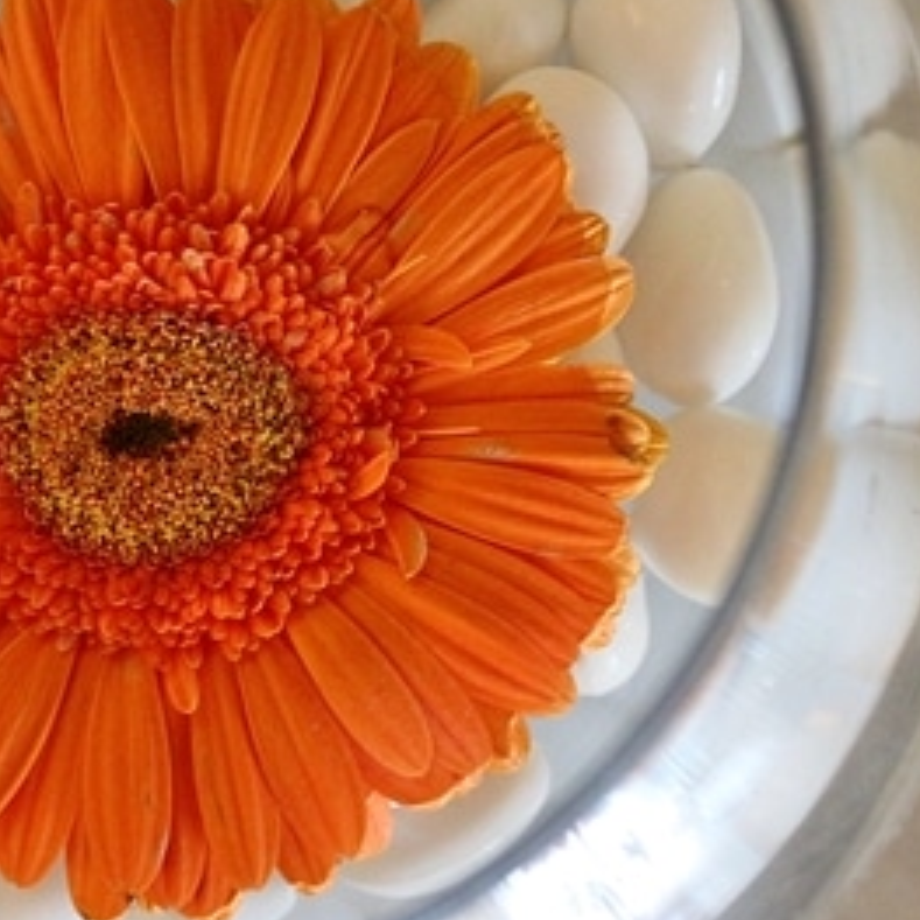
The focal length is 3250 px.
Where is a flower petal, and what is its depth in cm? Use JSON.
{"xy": [124, 785], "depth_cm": 32.6}
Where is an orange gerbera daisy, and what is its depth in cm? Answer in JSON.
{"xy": [152, 432], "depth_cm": 31.9}
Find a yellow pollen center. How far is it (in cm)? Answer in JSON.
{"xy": [148, 435], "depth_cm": 32.0}
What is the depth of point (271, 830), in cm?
32.8
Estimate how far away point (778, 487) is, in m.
0.368
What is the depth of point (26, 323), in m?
0.320
